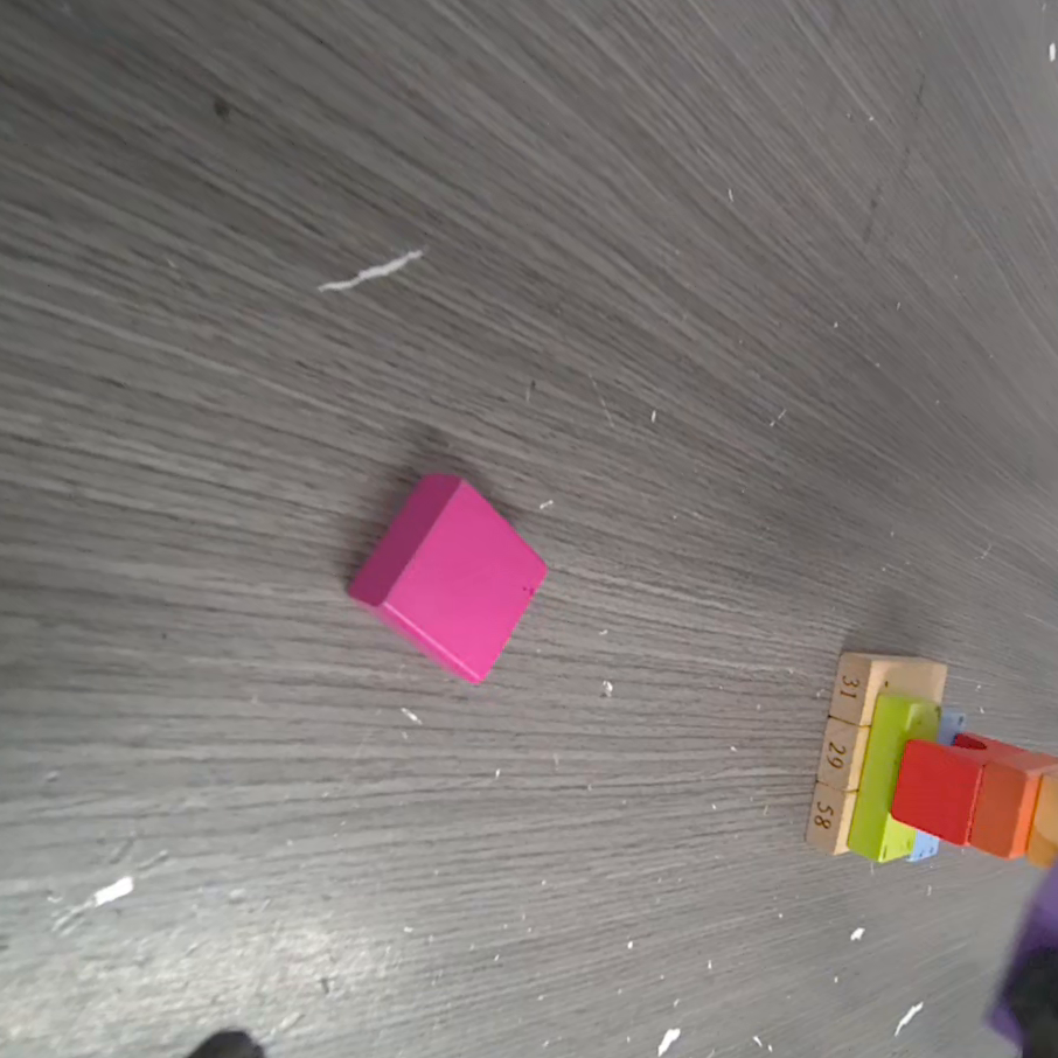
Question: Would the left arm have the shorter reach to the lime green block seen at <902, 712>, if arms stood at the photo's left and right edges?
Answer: no

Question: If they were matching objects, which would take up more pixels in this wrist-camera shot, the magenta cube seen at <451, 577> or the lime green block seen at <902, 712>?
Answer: the magenta cube

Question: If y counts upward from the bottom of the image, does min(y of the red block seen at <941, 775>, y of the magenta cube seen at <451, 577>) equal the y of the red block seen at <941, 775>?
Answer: yes

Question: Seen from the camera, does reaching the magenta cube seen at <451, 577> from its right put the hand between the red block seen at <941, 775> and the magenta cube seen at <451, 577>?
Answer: yes

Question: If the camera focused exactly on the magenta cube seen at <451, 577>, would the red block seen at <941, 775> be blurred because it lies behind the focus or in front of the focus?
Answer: behind the focus

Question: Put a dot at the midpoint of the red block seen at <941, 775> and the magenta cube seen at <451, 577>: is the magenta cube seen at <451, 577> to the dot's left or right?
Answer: left

